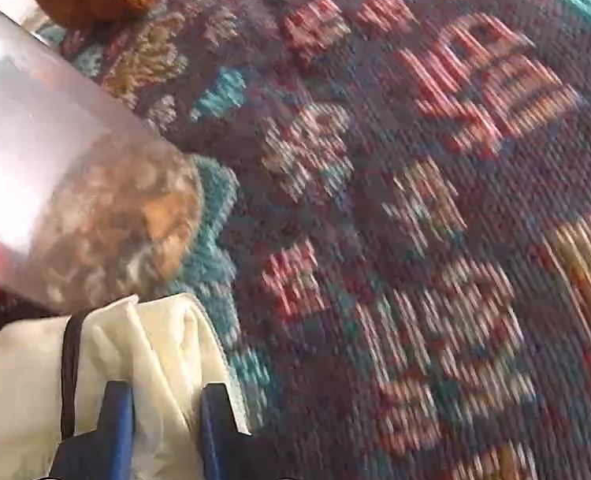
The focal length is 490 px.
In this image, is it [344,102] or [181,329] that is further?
[344,102]

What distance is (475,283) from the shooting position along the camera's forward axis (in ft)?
0.373

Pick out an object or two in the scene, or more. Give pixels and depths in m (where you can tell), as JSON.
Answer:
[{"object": "patterned woven rug", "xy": [522, 225], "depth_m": 0.114}, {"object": "dark band", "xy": [71, 373]}]

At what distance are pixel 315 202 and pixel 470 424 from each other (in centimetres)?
7.8

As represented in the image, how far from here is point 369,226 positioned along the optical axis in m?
0.135

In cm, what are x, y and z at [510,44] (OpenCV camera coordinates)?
(7.2, -6.1, 13.6)

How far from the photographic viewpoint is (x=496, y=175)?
0.122 m

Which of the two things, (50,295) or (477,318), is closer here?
(477,318)

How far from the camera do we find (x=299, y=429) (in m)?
0.118

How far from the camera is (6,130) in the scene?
0.368 ft

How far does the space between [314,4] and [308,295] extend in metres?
0.126

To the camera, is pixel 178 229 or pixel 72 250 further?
pixel 178 229

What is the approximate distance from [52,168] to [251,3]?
0.137 meters

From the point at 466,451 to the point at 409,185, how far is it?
0.071 metres

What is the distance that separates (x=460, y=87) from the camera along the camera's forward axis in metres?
0.139

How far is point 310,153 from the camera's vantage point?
157 mm

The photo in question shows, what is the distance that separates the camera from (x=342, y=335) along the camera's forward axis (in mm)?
125

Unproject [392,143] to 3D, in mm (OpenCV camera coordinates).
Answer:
(30, -29, 144)
